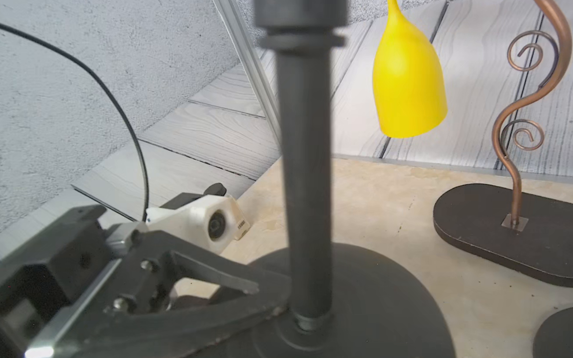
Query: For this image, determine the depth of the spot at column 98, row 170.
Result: 54.7 cm
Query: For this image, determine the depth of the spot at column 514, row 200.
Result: 34.6 cm
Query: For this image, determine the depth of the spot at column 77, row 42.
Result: 51.1 cm
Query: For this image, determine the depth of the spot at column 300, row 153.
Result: 8.0 cm
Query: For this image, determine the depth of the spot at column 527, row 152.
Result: 44.9 cm
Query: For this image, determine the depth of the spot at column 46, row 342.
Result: 9.5 cm
